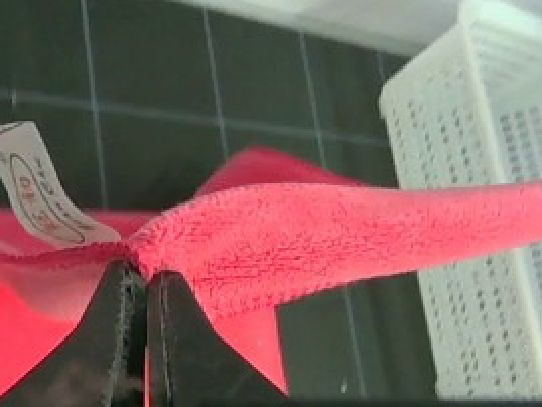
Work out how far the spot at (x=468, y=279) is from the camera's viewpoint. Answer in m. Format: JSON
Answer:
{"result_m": 0.622}
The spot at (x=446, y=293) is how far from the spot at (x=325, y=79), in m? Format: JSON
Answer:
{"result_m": 0.192}
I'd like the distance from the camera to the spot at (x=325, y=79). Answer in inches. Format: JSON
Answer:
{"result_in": 25.1}
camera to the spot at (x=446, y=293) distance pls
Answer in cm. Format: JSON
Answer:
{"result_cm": 64.1}
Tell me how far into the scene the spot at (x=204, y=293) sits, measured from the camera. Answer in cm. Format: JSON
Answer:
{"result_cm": 16.4}
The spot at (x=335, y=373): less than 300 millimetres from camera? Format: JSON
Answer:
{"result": false}
